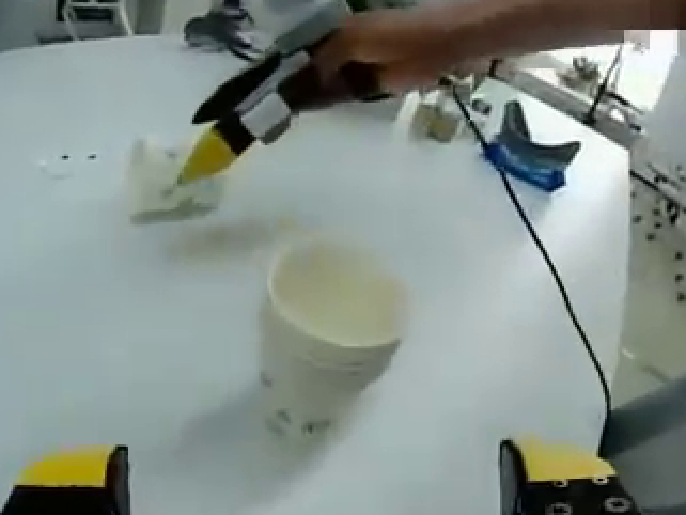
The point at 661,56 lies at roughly 392 cm from the camera.
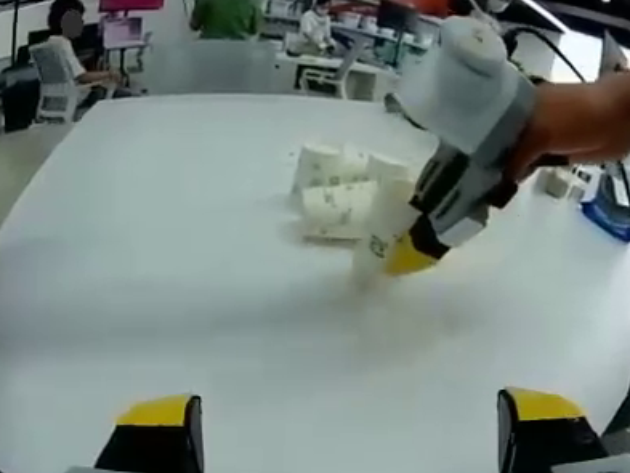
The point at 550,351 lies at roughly 28 cm from the camera.
